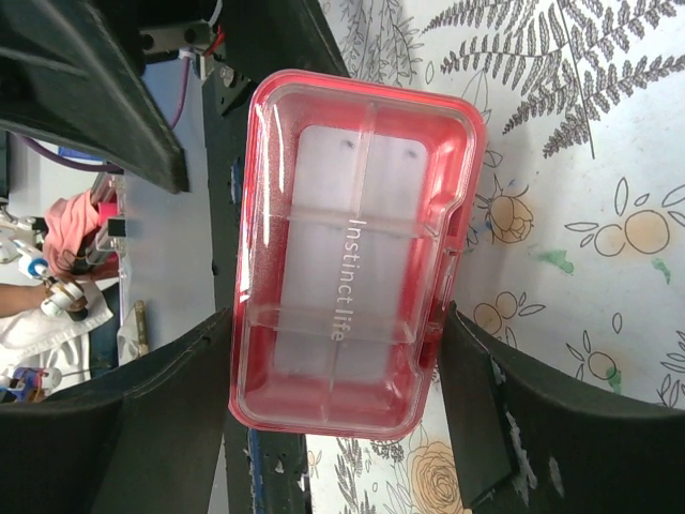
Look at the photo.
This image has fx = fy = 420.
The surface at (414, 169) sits 13 cm from the camera.
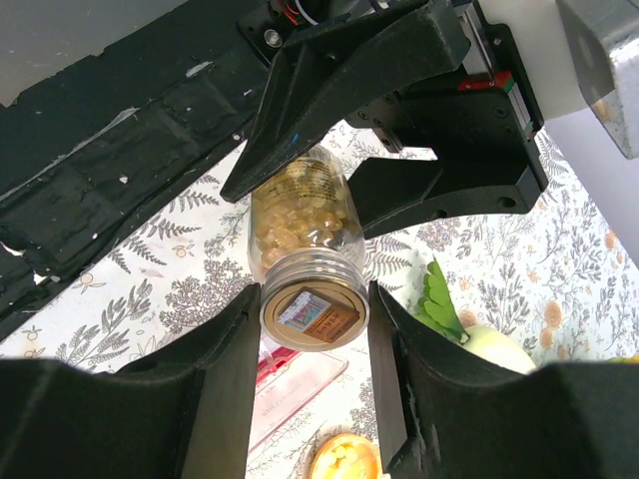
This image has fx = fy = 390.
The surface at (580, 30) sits 11 cm from the camera.
